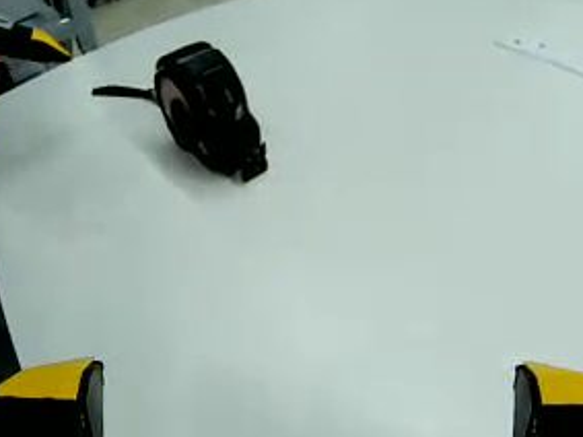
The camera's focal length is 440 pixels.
- How far into the scene is the tape measure near <209, 108>, counting from the camera?
(A) 19.3 cm
(B) 30.1 cm
(C) 47.0 cm
- (B) 30.1 cm
- Does pixel <419, 347> appear closer to the camera than pixel <124, 225> in this picture?
(A) Yes
(B) No
- (A) Yes
- What distance is pixel <268, 295> from the camera at?
(A) 23.7 cm
(B) 13.1 cm
- (A) 23.7 cm
- Compare pixel <577, 367> with pixel <122, 108>: which one is closer to the camera?
(A) pixel <122, 108>
(B) pixel <577, 367>
- (B) pixel <577, 367>
- I'd like the distance from the camera to pixel <322, 359>.
(A) 36.4 cm
(B) 64.0 cm
(C) 112.4 cm
(D) 20.7 cm
- (D) 20.7 cm
- I'd like the distance from the camera to pixel <450, 363>.
(A) 29.1 cm
(B) 13.2 cm
(C) 19.6 cm
(D) 43.3 cm
- (C) 19.6 cm
- I'm wondering how far pixel <322, 359> is from the tape measure near <209, 108>.
(A) 19.0 cm
(B) 8.7 cm
- (A) 19.0 cm
